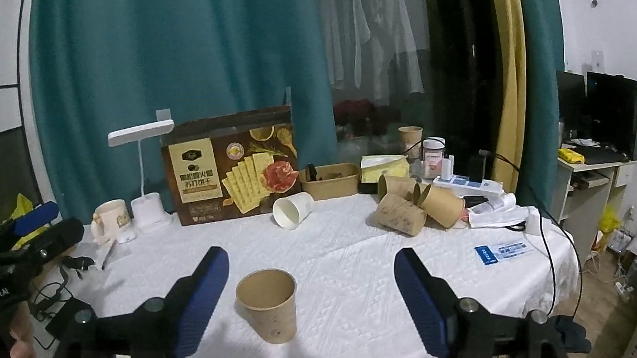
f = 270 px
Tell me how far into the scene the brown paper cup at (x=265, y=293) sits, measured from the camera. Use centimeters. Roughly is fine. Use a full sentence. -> The depth of the brown paper cup at (x=265, y=293) is 33 centimeters.
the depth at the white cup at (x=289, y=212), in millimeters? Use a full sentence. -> The distance from the camera to the white cup at (x=289, y=212) is 592 millimeters.
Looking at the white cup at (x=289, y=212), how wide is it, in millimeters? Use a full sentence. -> Side to side, the width of the white cup at (x=289, y=212) is about 93 millimeters.
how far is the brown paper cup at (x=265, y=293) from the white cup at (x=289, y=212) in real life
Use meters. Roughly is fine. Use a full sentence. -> The straight-line distance between the white cup at (x=289, y=212) and the brown paper cup at (x=265, y=293) is 0.27 meters.
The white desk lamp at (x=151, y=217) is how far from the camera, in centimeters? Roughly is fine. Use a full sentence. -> Seen from the camera, the white desk lamp at (x=151, y=217) lies at a depth of 64 centimeters.
